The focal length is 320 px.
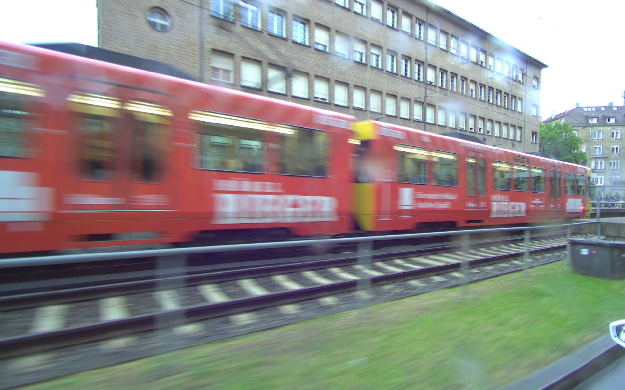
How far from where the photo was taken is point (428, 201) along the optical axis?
10221 millimetres

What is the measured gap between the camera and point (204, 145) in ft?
20.3

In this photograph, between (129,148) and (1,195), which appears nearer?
(1,195)

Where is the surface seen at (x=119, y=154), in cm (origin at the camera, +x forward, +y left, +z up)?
(531, 324, 68)

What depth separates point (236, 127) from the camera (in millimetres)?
8835

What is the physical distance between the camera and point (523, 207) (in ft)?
46.6

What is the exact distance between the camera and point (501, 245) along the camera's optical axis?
10.7m

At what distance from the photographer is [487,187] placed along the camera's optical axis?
12533 millimetres

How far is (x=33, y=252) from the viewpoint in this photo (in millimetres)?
4860

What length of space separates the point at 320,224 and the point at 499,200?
8861mm

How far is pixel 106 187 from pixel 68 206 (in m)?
0.58

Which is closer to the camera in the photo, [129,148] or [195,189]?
[195,189]

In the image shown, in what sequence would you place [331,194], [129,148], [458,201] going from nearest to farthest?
1. [129,148]
2. [331,194]
3. [458,201]

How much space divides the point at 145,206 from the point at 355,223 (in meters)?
5.01

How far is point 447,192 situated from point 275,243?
6419 millimetres

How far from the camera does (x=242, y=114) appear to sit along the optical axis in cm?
663

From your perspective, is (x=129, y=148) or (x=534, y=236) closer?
(x=129, y=148)

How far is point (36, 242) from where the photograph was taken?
15.8 feet

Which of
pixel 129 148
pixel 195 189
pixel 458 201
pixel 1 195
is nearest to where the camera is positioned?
pixel 1 195

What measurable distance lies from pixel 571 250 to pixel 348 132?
5.39 metres

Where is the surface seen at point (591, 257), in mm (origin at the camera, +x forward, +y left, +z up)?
(6160, -5320, -1118)

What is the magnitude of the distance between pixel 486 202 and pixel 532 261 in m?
4.83

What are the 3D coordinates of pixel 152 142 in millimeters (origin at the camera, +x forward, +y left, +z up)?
(5655, 2859, 935)
